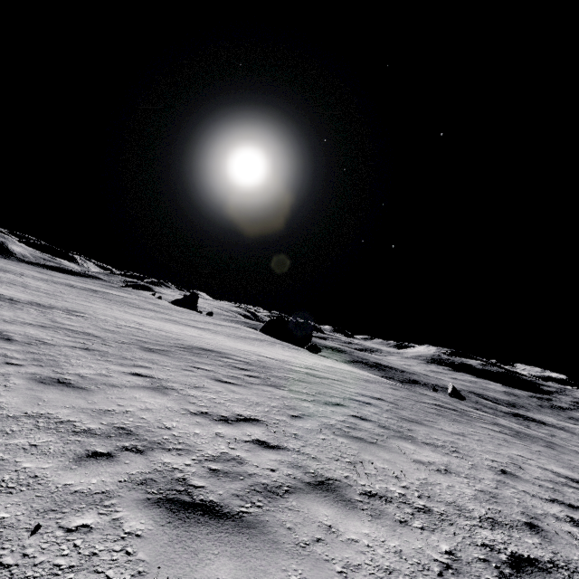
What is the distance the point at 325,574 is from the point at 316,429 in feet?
12.0

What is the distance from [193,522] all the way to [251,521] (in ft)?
1.80

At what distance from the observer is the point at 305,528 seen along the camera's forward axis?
9.44 feet

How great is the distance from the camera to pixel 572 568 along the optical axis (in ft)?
10.8

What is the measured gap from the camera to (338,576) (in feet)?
7.83

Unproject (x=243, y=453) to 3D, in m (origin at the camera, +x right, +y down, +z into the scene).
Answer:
(-0.66, 2.36, 4.15)

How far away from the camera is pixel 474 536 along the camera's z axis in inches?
136

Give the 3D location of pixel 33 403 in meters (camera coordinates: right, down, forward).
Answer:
(-3.71, 1.66, 4.19)

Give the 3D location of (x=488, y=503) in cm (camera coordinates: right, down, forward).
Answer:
(305, 329, 445)

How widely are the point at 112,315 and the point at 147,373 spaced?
793 inches

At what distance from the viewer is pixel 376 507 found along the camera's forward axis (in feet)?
11.8

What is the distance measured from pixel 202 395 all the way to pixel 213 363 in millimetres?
4896

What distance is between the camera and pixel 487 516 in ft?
13.2

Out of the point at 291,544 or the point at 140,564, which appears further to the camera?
the point at 291,544

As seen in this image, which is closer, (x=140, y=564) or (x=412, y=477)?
(x=140, y=564)

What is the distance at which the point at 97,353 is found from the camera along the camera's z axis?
847 centimetres

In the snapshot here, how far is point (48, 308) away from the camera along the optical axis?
19.1 metres

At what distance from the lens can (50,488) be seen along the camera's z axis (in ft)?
8.52

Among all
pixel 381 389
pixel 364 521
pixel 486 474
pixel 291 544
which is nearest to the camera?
pixel 291 544

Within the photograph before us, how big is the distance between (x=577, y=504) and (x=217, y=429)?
708 cm

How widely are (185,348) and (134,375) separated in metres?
6.85

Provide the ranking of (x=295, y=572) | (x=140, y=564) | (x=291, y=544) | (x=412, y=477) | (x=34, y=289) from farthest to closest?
(x=34, y=289) > (x=412, y=477) > (x=291, y=544) > (x=295, y=572) > (x=140, y=564)

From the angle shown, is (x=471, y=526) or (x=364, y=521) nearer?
(x=364, y=521)
